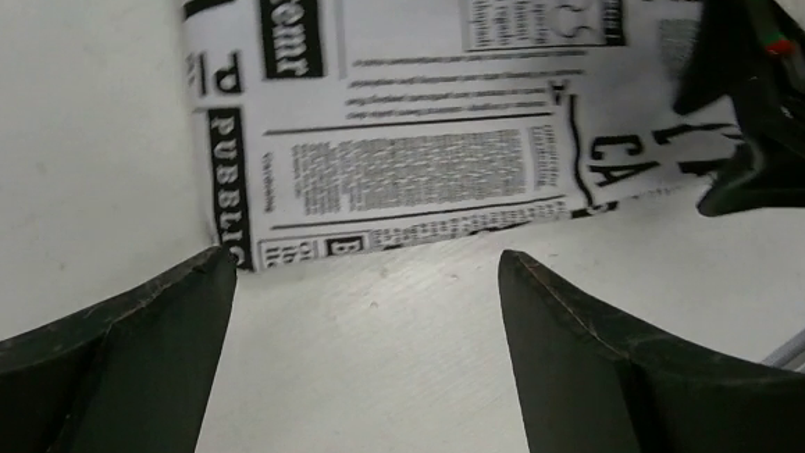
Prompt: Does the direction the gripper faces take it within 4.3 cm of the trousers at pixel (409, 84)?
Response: No.

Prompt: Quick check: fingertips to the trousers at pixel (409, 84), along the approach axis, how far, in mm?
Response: 164 mm in the pointing direction.

